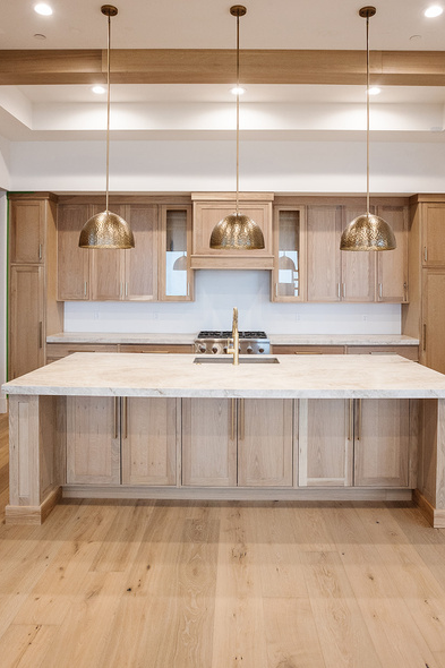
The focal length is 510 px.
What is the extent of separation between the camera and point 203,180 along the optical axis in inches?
206

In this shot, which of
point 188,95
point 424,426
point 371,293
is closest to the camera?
point 424,426

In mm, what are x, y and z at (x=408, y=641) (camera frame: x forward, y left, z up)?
(1920, -697, -1151)

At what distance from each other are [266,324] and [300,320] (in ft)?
1.28

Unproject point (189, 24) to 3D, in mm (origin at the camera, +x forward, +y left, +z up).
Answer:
(3404, 224, 2122)

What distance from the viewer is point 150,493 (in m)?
3.21

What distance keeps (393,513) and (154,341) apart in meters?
2.95

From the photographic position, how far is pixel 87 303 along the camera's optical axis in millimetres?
5830

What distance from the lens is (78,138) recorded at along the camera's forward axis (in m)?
5.19

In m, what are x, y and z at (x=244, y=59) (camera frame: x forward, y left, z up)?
(3.76, -0.16, 2.08)

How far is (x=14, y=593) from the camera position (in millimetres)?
2261

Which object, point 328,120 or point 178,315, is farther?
point 178,315

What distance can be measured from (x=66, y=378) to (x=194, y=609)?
4.58 ft

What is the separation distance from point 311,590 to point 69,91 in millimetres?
4423

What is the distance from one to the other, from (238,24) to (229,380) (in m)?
2.29

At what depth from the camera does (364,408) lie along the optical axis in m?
3.04

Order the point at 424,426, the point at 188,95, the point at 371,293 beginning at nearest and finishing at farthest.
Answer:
1. the point at 424,426
2. the point at 188,95
3. the point at 371,293

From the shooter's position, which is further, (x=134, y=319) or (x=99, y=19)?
(x=134, y=319)

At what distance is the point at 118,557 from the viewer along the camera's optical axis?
2553 millimetres

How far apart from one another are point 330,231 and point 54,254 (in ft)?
9.76

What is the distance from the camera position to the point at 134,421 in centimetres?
310

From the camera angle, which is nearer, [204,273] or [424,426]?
[424,426]

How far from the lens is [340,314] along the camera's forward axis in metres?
5.73
